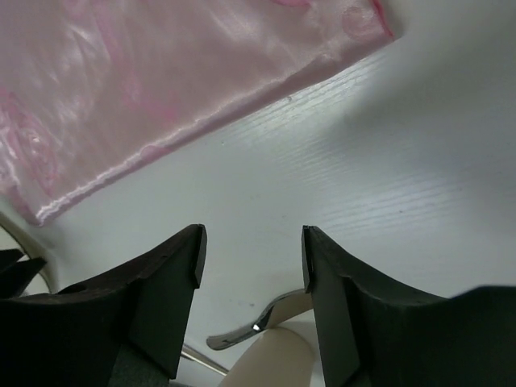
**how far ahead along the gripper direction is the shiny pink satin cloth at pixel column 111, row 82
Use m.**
about 0.137 meters

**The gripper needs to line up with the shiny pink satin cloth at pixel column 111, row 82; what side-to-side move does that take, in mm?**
113 millimeters to the left

